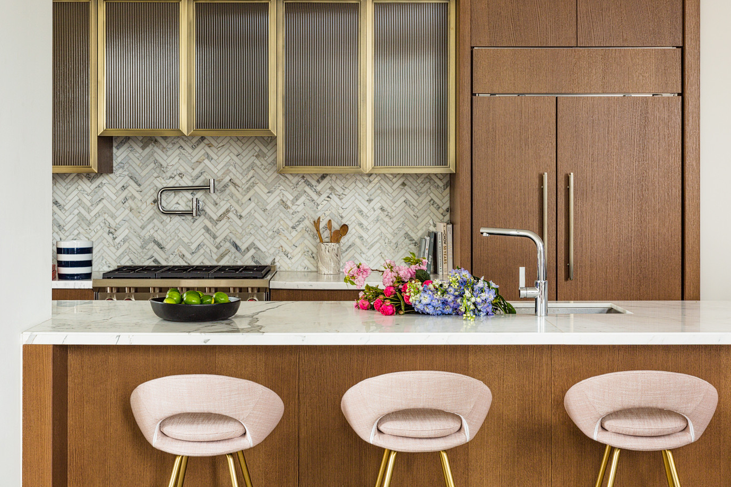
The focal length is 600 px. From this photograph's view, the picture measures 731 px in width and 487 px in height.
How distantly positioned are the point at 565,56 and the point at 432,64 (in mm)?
732

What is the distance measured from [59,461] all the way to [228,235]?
2.09 metres

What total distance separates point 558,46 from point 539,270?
1673 mm

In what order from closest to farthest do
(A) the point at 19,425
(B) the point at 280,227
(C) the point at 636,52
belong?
(A) the point at 19,425 < (C) the point at 636,52 < (B) the point at 280,227

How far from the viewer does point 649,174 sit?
10.9ft

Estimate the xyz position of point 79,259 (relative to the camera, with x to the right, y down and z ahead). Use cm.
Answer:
(-163, 9, 343)

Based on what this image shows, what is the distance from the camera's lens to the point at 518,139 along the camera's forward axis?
3317mm

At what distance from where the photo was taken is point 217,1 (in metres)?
3.46

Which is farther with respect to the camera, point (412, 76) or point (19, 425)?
point (412, 76)

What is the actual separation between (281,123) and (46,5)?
1.61m

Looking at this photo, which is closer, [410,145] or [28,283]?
[28,283]

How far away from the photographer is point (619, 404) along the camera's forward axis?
5.50ft

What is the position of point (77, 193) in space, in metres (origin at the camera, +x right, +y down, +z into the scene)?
(-1.84, -0.32, 3.84)

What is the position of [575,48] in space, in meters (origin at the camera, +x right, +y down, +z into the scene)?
(1.14, -1.06, 3.29)

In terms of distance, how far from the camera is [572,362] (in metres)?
2.01

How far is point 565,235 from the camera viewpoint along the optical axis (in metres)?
3.33

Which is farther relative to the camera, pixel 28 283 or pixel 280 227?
pixel 280 227

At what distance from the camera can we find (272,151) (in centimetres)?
386

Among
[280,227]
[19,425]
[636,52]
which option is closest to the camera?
[19,425]

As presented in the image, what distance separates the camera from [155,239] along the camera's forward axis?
386cm

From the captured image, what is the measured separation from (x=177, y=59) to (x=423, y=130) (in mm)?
1487

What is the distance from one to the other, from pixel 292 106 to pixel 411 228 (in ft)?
3.55

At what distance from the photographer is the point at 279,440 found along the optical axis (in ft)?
6.61
